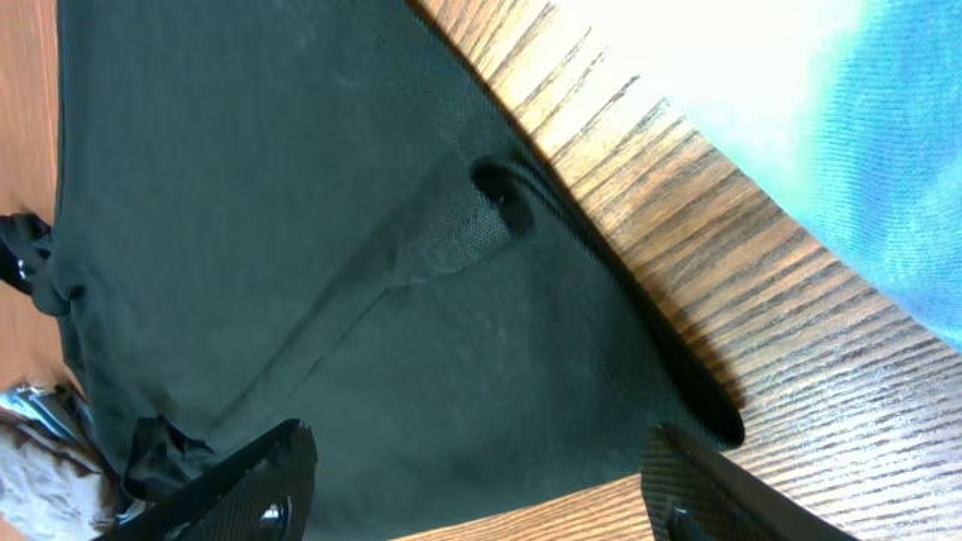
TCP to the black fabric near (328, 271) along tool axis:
12.1 centimetres
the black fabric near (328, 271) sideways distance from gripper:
6.6 centimetres left
